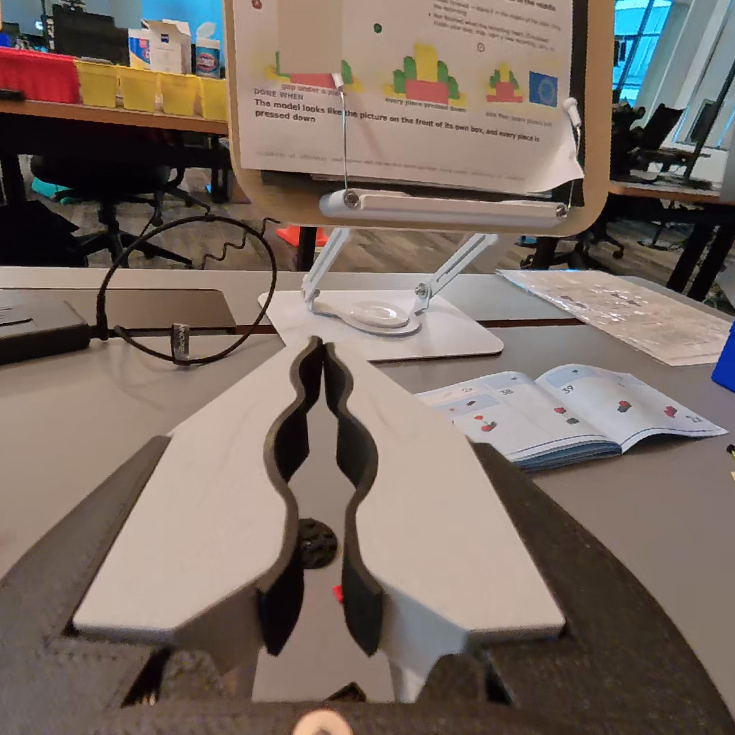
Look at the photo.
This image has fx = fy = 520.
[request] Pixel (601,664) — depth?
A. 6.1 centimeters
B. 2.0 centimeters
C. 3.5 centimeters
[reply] A
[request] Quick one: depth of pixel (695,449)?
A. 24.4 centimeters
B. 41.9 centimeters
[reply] B
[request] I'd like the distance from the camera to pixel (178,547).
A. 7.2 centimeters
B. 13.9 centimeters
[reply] A
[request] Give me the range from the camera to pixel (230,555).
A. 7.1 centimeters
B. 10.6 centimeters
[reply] A
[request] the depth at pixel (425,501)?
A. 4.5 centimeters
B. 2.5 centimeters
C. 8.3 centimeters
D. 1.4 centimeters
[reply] C
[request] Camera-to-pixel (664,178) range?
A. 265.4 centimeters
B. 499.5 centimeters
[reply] A
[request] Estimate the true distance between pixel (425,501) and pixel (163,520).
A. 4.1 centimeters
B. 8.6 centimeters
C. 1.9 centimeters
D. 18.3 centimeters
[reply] A
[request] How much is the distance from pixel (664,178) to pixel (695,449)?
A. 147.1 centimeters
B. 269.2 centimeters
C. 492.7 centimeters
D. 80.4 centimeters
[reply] B
